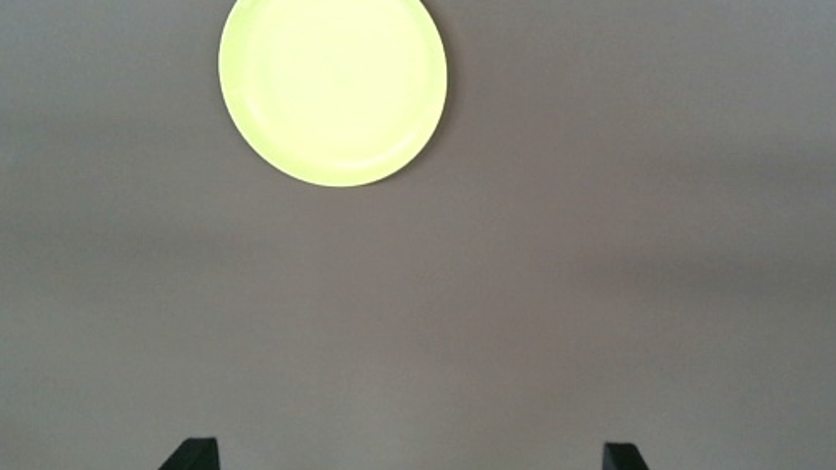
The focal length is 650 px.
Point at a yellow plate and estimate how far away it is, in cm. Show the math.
Position in the image: (331, 56)
Opposite edges: (219, 70), (445, 70)
Size in the image = 445 − 219 = 226 px
Physical size ≈ 18.6 cm
Distance from the camera = focal length × physical size / size in the image = 650 × 18.6 / 226 = 53.5 cm
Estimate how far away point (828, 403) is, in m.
0.635
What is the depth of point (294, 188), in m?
0.580
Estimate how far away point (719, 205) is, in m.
0.571
